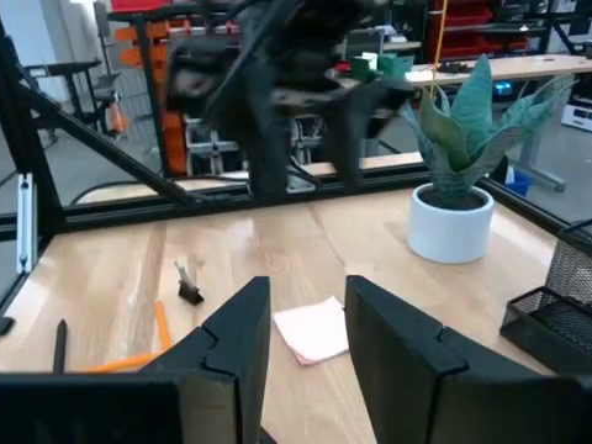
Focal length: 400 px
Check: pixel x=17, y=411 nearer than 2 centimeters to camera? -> no
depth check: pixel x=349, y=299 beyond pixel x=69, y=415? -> yes
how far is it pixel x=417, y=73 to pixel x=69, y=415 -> ~258.8 centimeters
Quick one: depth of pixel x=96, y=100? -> ~396.1 centimeters
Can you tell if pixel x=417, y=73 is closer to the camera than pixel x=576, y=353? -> no
